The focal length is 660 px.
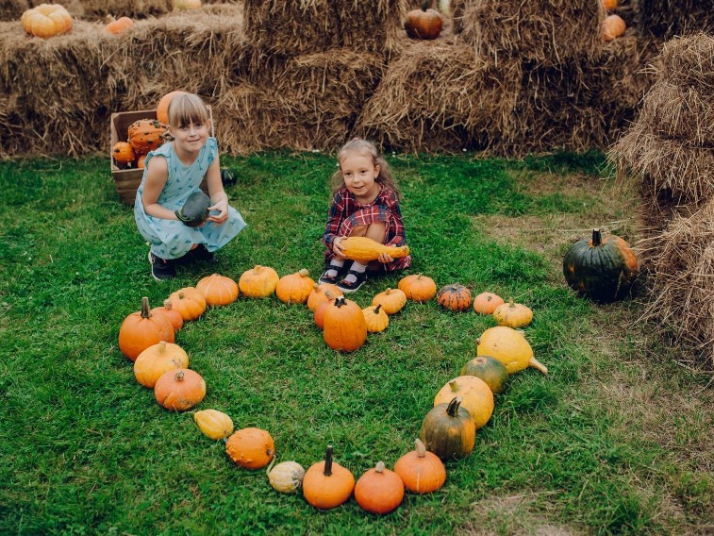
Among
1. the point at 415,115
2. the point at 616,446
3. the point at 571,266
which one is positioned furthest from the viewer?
the point at 415,115

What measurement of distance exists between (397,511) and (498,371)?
43.2 inches

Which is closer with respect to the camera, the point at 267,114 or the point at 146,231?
the point at 146,231

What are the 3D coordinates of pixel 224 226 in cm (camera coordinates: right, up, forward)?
(-108, 34, 546)

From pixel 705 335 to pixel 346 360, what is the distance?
224 cm

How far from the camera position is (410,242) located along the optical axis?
19.4 ft

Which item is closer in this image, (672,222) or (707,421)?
(707,421)

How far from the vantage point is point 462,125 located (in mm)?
8137

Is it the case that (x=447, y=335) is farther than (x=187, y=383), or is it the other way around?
(x=447, y=335)

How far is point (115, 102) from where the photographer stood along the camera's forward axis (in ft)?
27.4

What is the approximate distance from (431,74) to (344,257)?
3.55 meters

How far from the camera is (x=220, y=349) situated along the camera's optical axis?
4438 millimetres

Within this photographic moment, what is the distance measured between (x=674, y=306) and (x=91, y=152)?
7.00m

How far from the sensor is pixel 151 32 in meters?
8.19

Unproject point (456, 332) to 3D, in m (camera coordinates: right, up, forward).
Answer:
(0.69, -0.44, 4.55)

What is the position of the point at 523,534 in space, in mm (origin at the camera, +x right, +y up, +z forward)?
(759, -1212, 3017)

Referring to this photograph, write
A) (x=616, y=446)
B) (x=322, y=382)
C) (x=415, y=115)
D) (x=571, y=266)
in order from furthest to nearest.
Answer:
(x=415, y=115) → (x=571, y=266) → (x=322, y=382) → (x=616, y=446)

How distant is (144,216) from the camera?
5.24 meters

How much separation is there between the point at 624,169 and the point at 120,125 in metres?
5.22

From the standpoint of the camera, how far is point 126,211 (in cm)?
672

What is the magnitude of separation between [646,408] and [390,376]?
58.5 inches

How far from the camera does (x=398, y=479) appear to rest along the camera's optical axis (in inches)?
124

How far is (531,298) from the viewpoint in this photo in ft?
16.2
